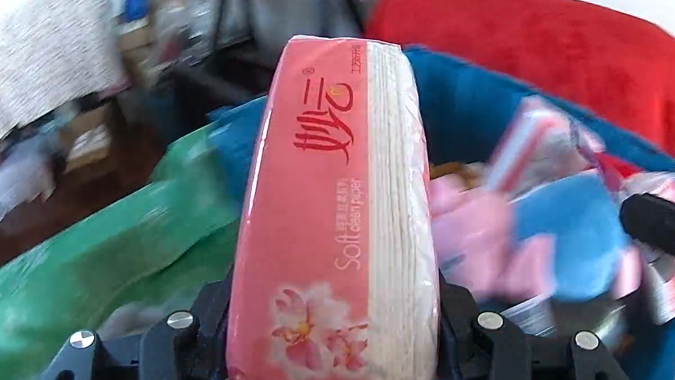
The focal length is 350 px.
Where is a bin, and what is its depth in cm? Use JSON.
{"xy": [473, 90], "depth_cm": 54.4}
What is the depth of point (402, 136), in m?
0.105
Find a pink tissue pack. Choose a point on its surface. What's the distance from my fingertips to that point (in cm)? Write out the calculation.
Where the fingertips would meet: at (330, 255), depth: about 13.1 cm
Pink tissue pack: at (333, 213), depth: about 9.4 cm
Forward = object depth - fingertip depth = 9.4 - 13.1 = -3.7 cm
Right of the fingertips: about 0.1 cm
Down from the fingertips: about -2.1 cm
Straight-line distance = sqrt(forward^2 + right^2 + down^2) = sqrt((-3.7)^2 + 0.1^2 + (-2.1)^2) = 4.3 cm
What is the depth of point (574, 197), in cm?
22.9
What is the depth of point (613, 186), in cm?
22.7
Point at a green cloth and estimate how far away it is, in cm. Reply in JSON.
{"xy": [69, 292], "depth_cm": 50.6}
